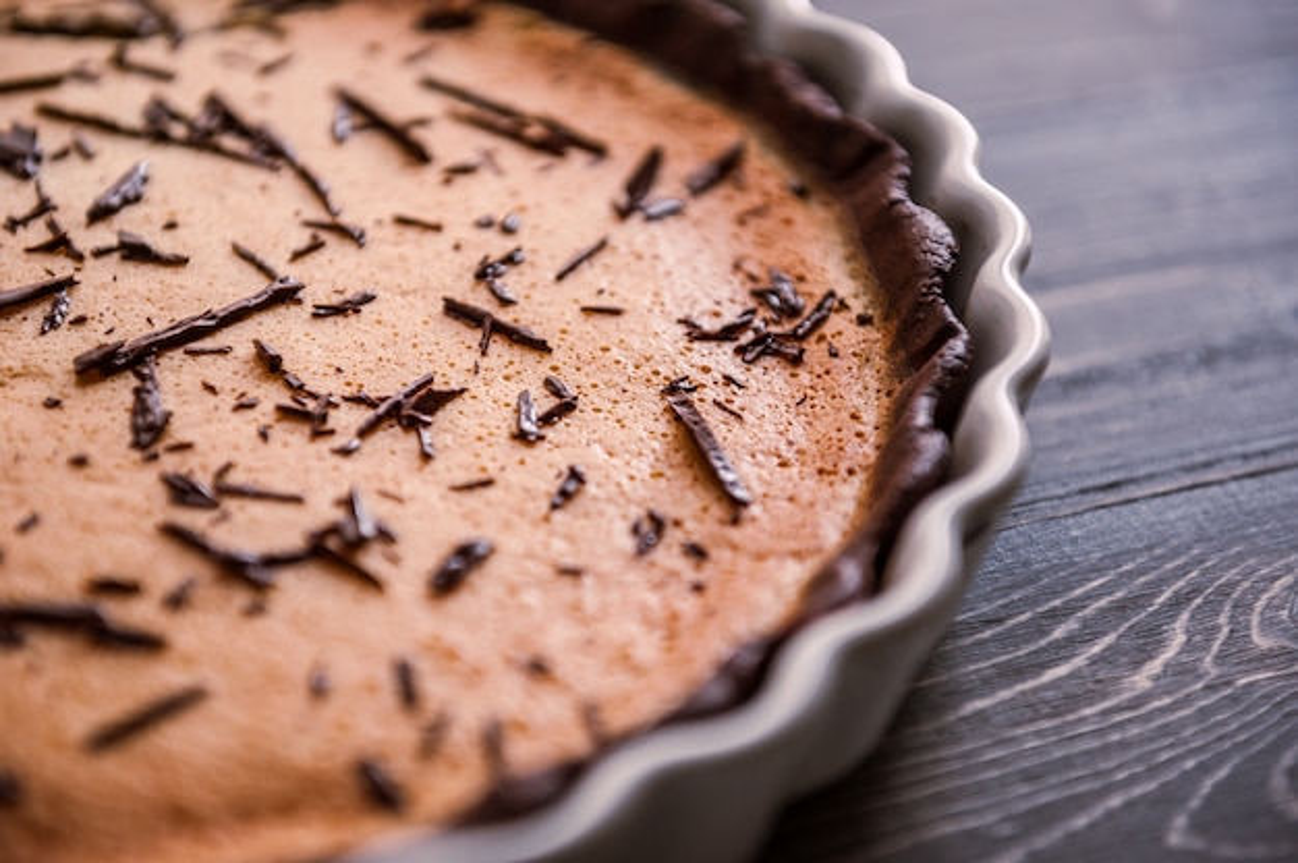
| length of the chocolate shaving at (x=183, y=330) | 1.5 inches |
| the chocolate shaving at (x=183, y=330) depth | 13.3 inches |
